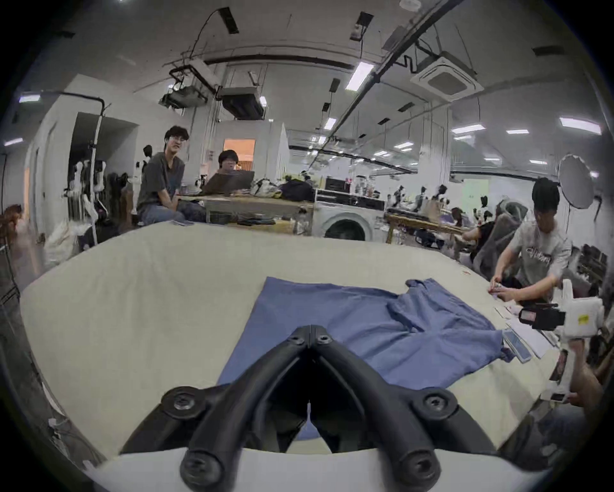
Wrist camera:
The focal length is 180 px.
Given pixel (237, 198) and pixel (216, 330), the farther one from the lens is pixel (237, 198).
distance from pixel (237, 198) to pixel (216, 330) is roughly one hundred six centimetres
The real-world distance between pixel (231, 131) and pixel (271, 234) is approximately six hundred nine centimetres.
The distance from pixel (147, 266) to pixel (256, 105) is five hundred eighty-four centimetres.
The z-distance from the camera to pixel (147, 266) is forty-three centimetres.
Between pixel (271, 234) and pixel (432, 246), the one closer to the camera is pixel (271, 234).
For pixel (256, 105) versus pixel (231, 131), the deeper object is pixel (231, 131).
